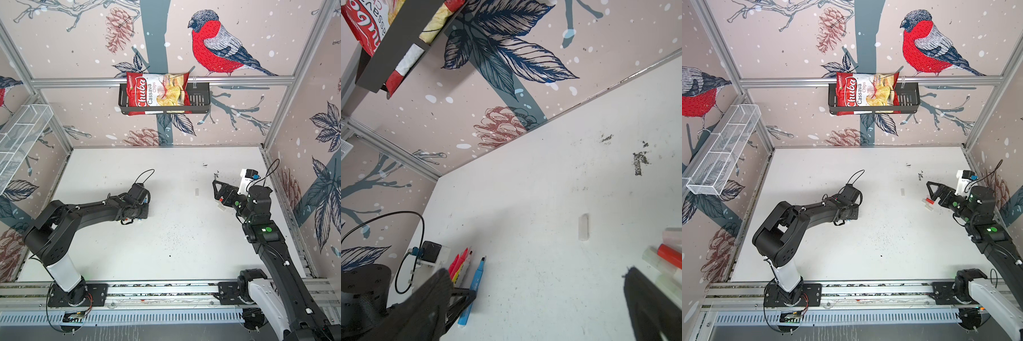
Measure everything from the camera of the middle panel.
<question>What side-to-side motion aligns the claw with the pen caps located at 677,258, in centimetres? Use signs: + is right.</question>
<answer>17</answer>
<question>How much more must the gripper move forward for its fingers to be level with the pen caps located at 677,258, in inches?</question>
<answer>4</answer>
